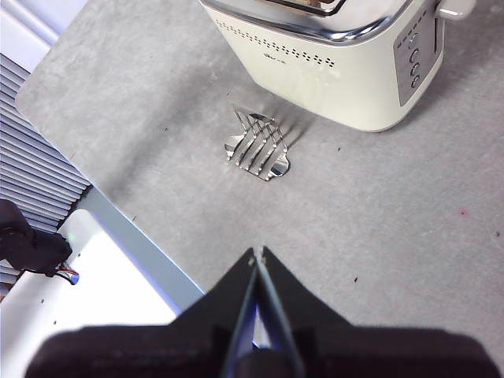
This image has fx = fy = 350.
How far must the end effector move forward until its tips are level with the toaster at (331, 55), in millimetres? 236 millimetres forward.
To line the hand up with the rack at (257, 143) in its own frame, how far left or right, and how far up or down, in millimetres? 1 millimetre left; 53 millimetres down.
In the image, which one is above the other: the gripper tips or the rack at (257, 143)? The rack at (257, 143) appears above the gripper tips in the image.
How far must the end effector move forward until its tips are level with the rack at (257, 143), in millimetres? 395 millimetres forward.
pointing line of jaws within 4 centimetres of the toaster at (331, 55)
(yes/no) No
